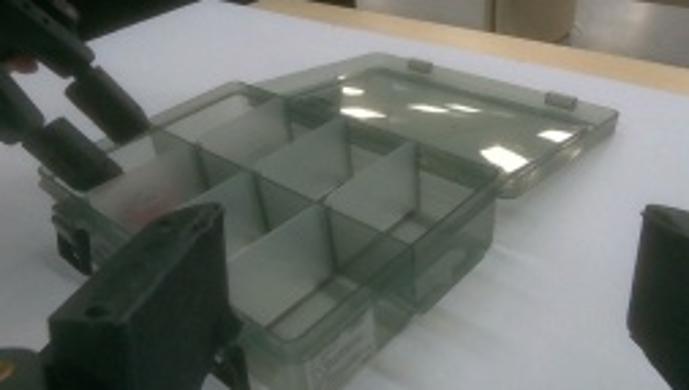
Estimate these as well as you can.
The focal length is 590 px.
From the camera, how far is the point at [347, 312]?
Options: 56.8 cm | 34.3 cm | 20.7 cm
20.7 cm
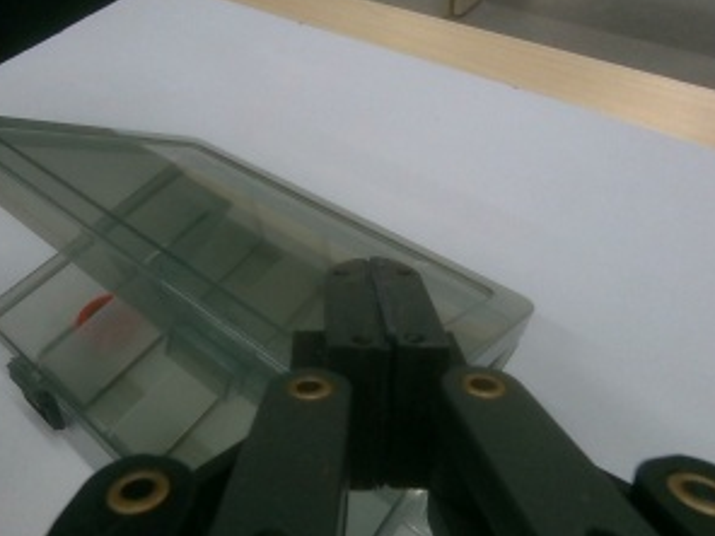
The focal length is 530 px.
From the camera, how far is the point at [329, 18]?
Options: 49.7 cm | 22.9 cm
49.7 cm
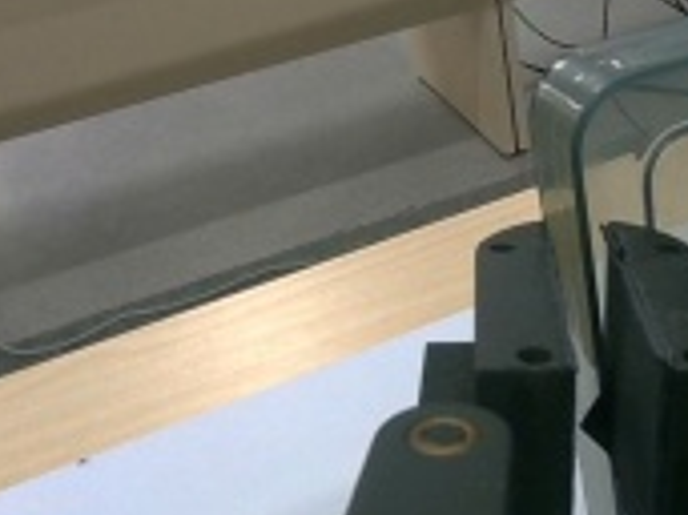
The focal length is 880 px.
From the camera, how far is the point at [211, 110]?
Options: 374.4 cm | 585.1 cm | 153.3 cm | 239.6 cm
239.6 cm
